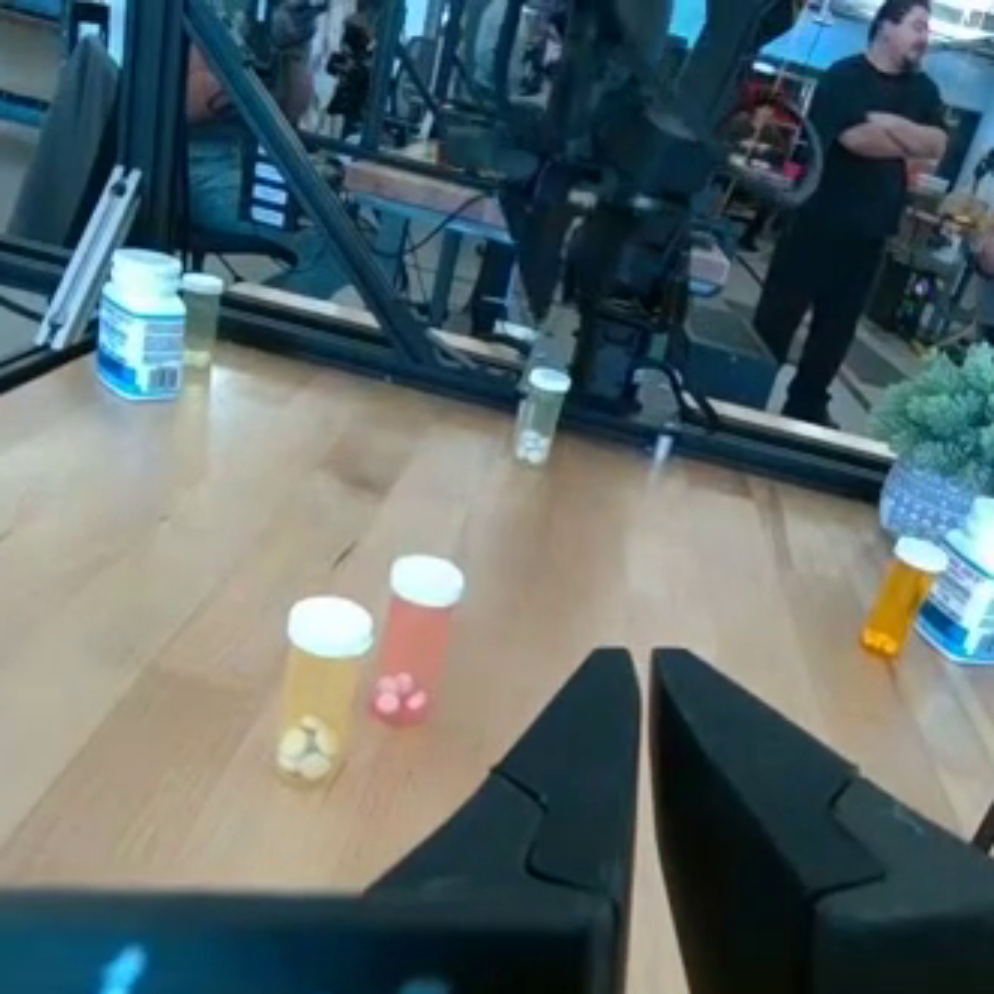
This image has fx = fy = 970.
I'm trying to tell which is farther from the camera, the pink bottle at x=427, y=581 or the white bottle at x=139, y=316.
The white bottle.
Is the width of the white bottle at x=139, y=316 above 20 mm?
Yes.
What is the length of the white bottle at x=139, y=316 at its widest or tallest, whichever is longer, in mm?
87 mm.
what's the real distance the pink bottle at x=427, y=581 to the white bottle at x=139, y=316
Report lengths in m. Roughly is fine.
0.33 m.
